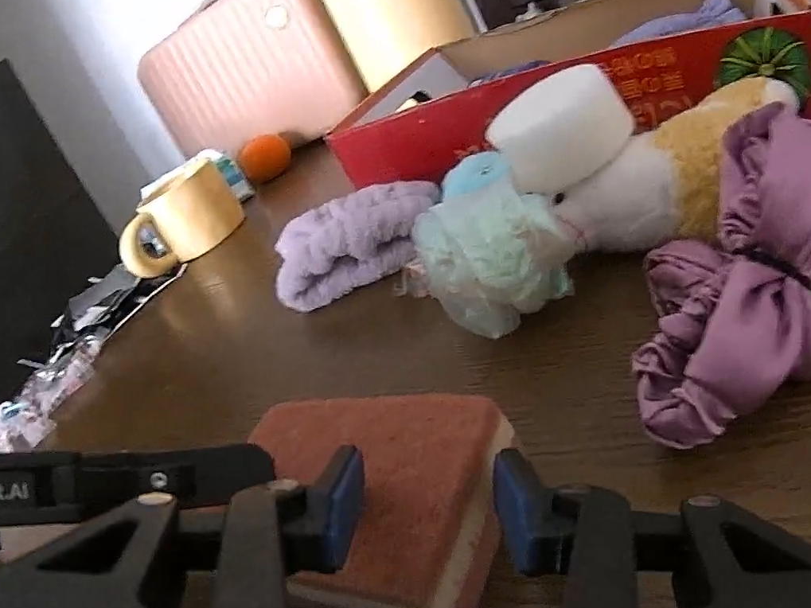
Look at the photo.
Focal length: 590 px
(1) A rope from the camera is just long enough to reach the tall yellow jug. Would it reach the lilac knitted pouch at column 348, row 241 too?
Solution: yes
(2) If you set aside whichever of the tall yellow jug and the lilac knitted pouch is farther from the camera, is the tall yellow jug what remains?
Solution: no
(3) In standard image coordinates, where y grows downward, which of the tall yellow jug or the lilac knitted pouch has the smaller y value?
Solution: the tall yellow jug
